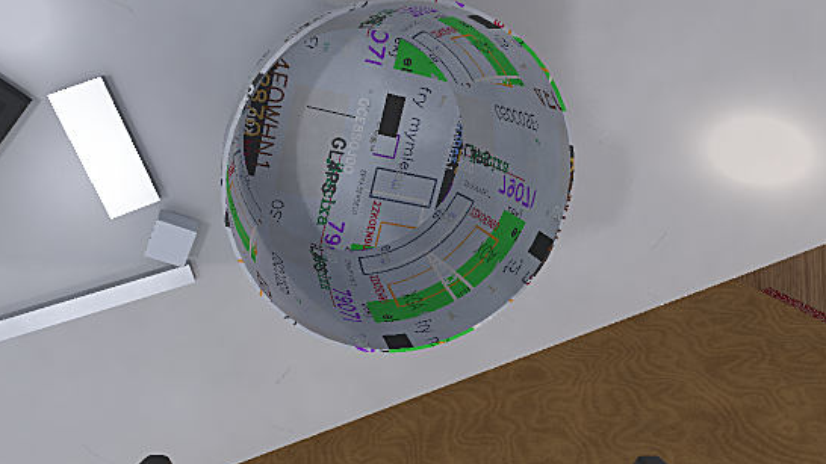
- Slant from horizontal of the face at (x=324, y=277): 82 deg
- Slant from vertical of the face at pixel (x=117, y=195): 90 deg
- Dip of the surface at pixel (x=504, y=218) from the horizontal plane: 86 deg
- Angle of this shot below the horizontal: 66 deg
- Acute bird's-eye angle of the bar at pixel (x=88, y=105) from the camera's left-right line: 73 deg
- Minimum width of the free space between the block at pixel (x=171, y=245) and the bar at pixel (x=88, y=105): 0.008 m
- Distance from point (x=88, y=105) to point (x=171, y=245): 0.094 m
